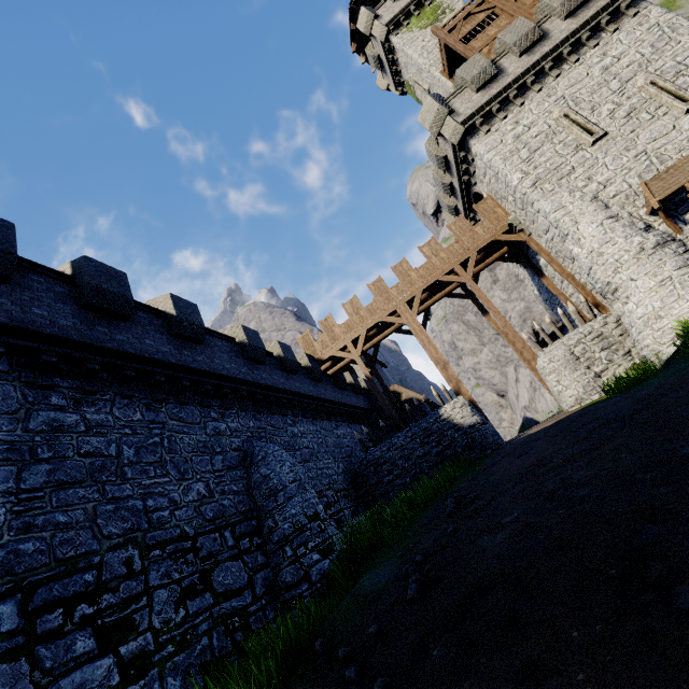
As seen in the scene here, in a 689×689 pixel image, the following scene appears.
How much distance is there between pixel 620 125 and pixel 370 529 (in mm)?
20307

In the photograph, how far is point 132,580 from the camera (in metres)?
7.25

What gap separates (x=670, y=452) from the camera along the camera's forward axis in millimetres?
5117

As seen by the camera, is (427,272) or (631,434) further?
(427,272)

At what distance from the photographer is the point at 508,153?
57.3 ft

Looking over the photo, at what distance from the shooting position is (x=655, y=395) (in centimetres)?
805

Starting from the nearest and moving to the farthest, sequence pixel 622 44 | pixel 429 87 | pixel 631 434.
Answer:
pixel 631 434 < pixel 622 44 < pixel 429 87

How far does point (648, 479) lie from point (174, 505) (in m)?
9.99

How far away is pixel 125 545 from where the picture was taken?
7539mm

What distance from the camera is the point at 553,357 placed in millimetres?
16578

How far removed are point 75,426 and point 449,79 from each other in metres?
29.0

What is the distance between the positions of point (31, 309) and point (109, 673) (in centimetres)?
790

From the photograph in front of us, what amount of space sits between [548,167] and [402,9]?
69.2 feet

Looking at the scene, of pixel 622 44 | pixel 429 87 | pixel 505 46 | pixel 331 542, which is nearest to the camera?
pixel 331 542

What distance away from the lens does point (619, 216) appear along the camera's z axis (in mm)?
14562

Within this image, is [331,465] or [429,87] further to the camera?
[429,87]

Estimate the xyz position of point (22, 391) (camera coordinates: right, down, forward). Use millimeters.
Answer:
(-7162, 1040, 7652)

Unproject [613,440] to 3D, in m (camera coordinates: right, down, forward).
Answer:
(5.51, 1.98, 7.07)

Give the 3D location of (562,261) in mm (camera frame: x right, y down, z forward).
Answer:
(11223, -4295, 17734)

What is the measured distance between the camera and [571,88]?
16938 mm

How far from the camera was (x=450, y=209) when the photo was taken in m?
26.2

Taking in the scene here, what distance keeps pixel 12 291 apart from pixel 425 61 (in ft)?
95.7

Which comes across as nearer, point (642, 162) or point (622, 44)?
point (642, 162)
